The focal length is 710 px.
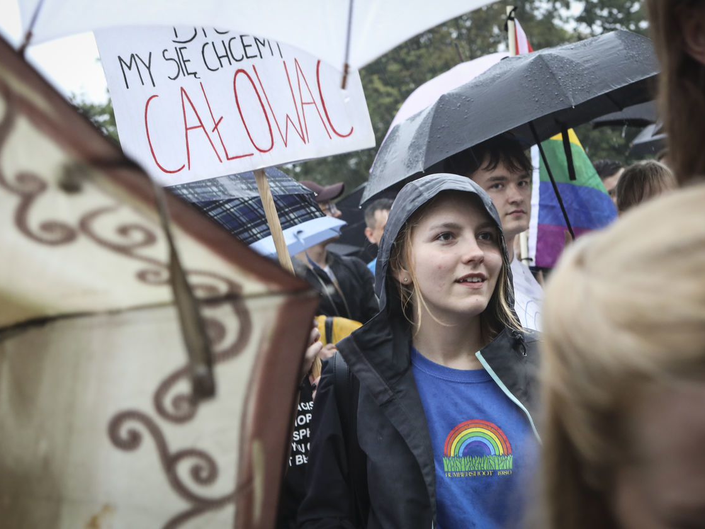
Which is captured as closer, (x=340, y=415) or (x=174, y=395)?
(x=174, y=395)

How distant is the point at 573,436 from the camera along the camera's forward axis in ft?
2.68

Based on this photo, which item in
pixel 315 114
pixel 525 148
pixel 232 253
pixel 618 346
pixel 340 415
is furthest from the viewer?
pixel 525 148

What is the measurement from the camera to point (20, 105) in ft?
2.57

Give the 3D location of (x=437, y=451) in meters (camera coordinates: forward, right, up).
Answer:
(2.12, 0.26, -0.56)

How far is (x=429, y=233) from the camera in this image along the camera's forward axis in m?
2.50

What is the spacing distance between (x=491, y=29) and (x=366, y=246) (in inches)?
497

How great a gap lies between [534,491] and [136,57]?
8.74ft

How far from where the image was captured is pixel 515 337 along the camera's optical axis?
2364mm

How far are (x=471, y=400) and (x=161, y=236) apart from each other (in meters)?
1.58

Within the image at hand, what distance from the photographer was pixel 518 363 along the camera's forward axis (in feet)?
7.44

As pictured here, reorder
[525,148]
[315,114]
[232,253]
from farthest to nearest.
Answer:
[525,148] > [315,114] > [232,253]

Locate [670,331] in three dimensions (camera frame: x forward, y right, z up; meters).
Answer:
(0.70, 0.31, -0.07)

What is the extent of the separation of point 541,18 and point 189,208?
18.1m

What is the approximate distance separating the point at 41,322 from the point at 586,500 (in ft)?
2.42

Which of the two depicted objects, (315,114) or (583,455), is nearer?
(583,455)

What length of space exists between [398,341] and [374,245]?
3.77 metres

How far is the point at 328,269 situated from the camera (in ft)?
16.4

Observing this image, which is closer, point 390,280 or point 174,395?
point 174,395

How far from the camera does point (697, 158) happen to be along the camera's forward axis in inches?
37.9

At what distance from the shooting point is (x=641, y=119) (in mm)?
7800

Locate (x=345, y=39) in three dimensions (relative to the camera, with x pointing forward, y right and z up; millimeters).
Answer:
(2551, -26, 813)

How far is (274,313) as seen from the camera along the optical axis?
91cm
